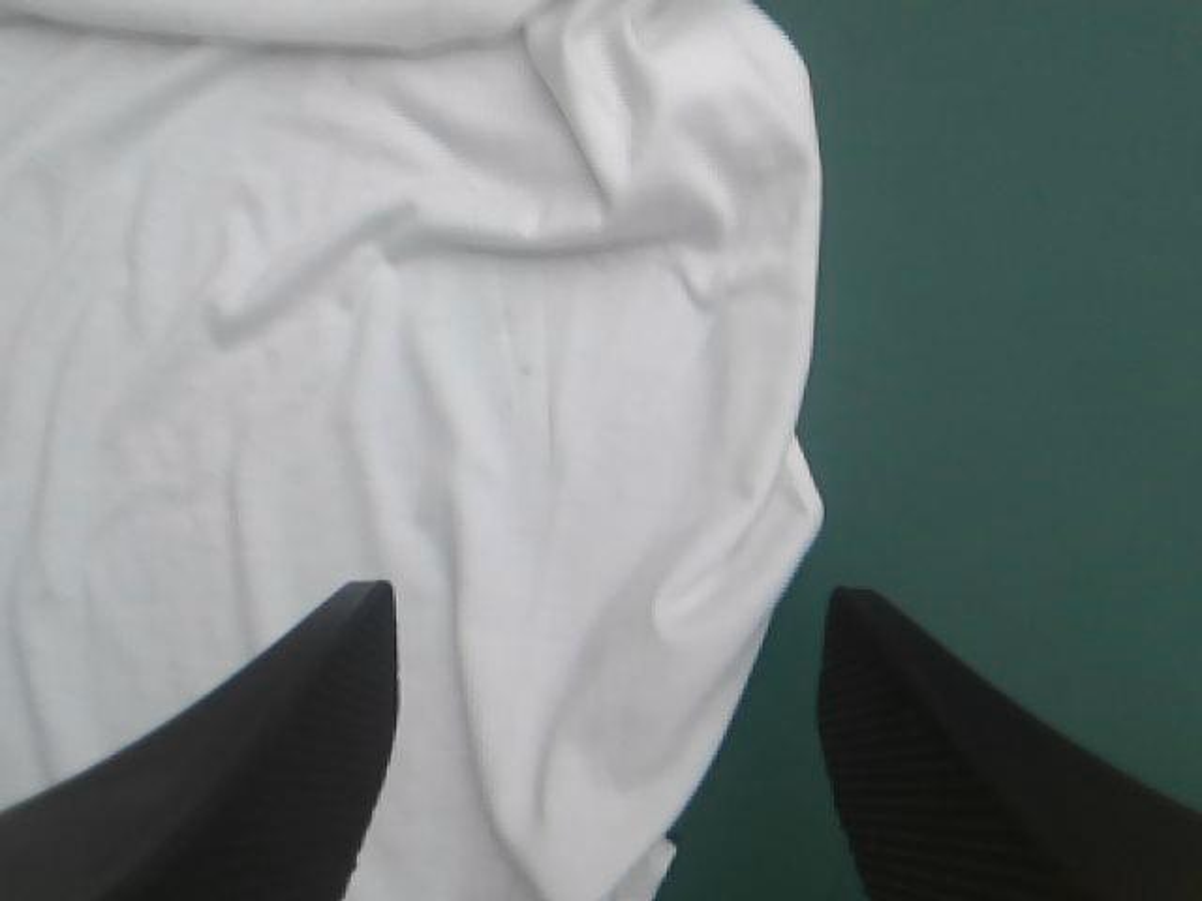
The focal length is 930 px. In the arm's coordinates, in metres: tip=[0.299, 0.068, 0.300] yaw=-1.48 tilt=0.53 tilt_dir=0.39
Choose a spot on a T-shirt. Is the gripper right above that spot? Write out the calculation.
T-shirt: pixel (376, 376)
Where the gripper would land: (698, 582)
Offset right in the image ≈ -0.127 m
Offset up in the image ≈ 0.077 m
Image right, in the arm's axes = (cos(yaw), sin(yaw)) = (cos(-1.48), sin(-1.48)) = (0.091, -0.996)
Image up, in the arm's axes = (-sin(yaw), cos(yaw)) = (0.996, 0.091)
Move = offset right × image right + offset up × image up = -0.127 × (0.091, -0.996) + 0.077 × (0.996, 0.091) = (0.065, 0.133) m
Target = tip + move = (0.299, 0.068) + (0.065, 0.133) = (0.364, 0.201) m
Length of the move = √(0.065² + 0.133²) = 0.148 m
Lined up (within 0.02 m)? 0.148 ≥ 0.02, so no
